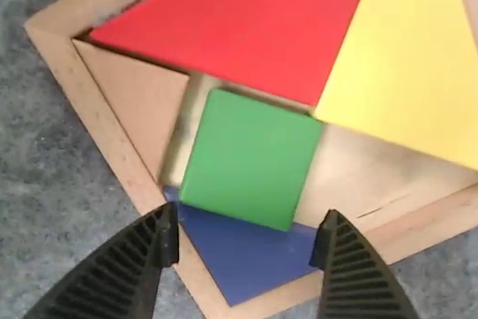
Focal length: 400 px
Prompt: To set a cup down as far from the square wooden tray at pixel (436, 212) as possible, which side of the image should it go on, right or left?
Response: left

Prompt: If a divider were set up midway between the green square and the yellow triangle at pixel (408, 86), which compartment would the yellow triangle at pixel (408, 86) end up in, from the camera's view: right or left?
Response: right

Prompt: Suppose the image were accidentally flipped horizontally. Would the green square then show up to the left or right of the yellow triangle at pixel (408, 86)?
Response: right

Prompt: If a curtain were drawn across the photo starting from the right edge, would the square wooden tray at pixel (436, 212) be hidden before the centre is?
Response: yes

